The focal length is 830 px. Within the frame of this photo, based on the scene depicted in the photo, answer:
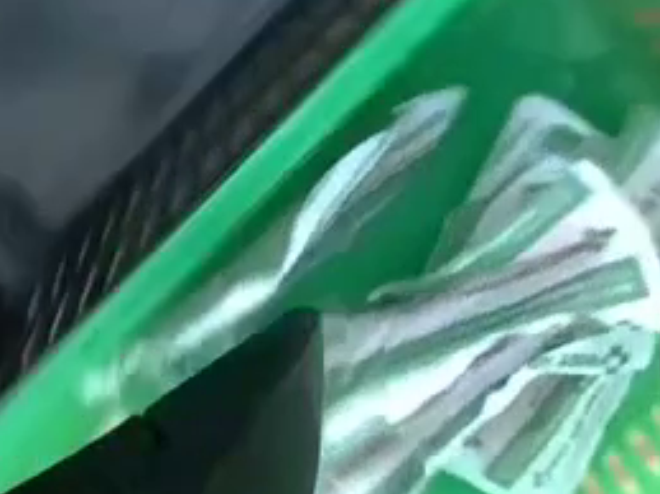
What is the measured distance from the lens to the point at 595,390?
161mm

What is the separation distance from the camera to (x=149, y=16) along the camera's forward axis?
153 millimetres

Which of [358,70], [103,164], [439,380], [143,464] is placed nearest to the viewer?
[143,464]

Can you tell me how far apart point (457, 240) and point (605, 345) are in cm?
3.2

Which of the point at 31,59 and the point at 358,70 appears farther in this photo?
the point at 31,59

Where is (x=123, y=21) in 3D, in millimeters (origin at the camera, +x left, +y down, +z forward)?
(38, -42, 154)

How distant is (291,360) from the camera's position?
0.090 metres

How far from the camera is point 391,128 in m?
0.139

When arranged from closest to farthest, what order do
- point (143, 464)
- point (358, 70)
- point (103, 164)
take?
1. point (143, 464)
2. point (358, 70)
3. point (103, 164)

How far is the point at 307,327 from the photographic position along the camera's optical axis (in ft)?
0.328

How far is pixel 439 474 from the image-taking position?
0.182 m

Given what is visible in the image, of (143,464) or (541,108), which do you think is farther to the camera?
(541,108)

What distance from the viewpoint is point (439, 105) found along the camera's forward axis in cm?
14.3

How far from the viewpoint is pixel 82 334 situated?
0.375 ft

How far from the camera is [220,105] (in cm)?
14.5

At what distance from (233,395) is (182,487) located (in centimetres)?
1.6

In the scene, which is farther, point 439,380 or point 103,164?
point 103,164

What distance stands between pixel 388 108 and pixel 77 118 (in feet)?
0.197

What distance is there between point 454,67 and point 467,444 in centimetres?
7.5

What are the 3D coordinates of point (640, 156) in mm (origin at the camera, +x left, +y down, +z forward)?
(-56, -16, 143)

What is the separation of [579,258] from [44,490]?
0.095 m

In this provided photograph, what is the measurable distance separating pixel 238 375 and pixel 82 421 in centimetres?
8.7

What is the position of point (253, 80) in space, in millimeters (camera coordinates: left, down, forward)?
(12, -28, 139)
